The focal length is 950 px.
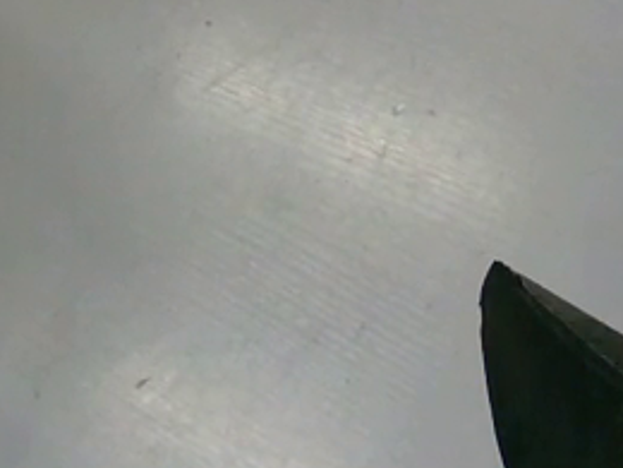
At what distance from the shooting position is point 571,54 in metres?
0.415

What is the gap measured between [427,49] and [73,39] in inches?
7.47

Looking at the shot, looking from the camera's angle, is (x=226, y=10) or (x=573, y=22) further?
(x=226, y=10)

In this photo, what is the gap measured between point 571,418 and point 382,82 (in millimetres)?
340

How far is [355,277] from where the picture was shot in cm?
42.9

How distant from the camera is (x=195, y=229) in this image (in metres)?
0.455

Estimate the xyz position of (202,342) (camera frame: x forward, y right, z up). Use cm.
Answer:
(44.5, -5.2, -5.0)

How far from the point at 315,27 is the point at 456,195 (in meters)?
0.107

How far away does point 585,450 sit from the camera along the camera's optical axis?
0.106m

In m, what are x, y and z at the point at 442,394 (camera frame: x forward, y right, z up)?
(0.411, 0.055, -0.068)

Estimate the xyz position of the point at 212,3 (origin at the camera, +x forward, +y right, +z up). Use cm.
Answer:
(46.9, -5.1, 11.7)

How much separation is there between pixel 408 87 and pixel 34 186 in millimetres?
200

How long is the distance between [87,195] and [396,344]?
0.571 ft

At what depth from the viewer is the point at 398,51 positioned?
437 millimetres

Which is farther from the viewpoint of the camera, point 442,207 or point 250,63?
point 250,63

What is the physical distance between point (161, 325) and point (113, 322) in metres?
0.026

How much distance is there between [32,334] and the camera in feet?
1.548

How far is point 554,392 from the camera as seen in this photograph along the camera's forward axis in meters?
0.116

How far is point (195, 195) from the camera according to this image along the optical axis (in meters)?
0.457

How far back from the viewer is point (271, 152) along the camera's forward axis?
0.449 m
